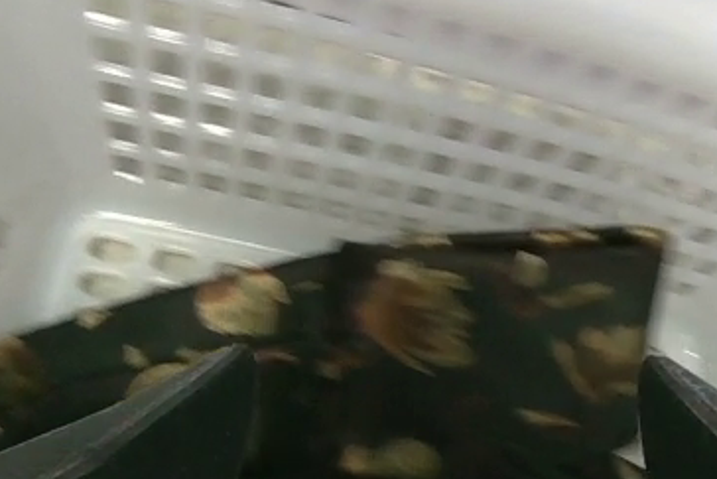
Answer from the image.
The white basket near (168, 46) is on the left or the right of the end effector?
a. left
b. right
a. left
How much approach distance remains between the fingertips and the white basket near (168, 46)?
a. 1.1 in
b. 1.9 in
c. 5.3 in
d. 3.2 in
b. 1.9 in
